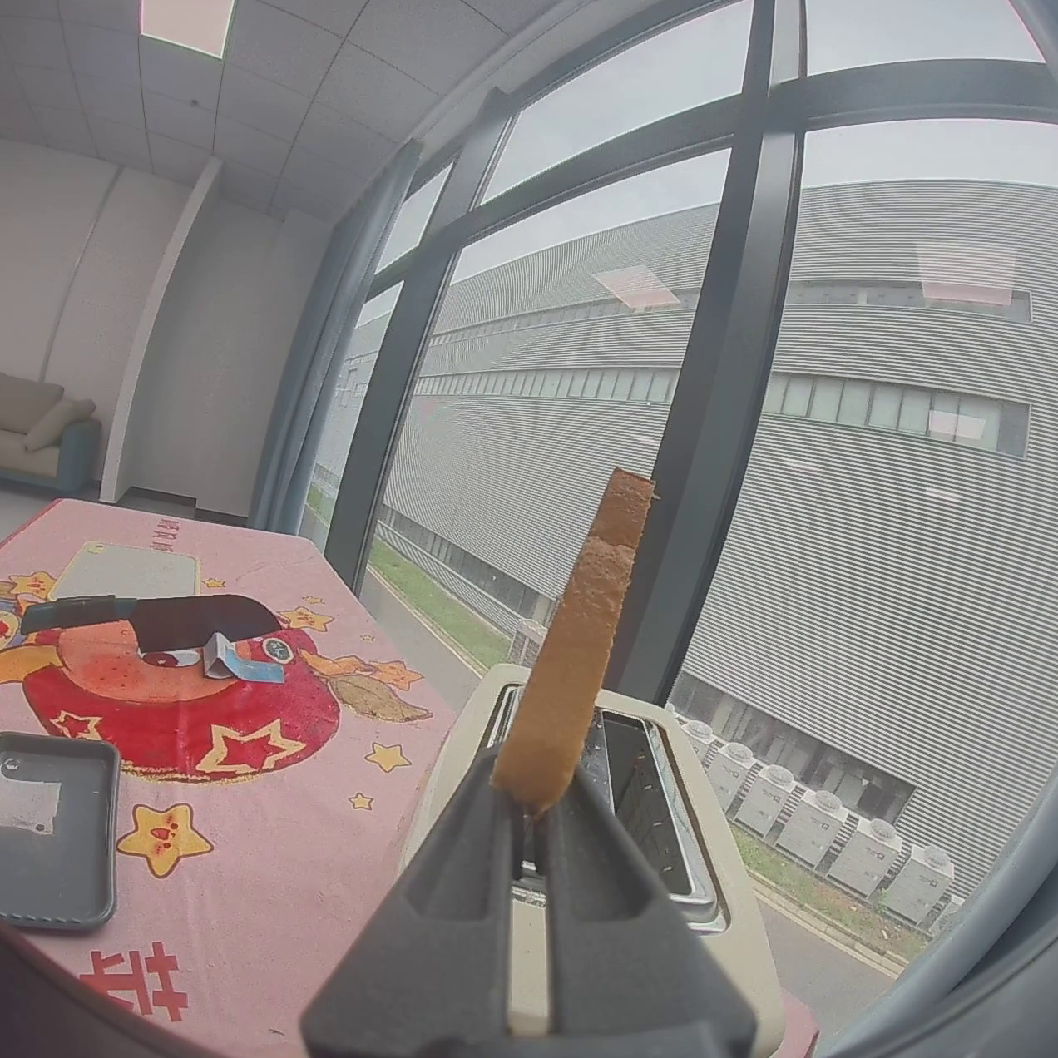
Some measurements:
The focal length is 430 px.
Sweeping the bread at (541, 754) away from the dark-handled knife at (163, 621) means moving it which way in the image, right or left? Right.
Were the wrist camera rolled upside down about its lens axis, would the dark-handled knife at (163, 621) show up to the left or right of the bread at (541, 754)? Right.
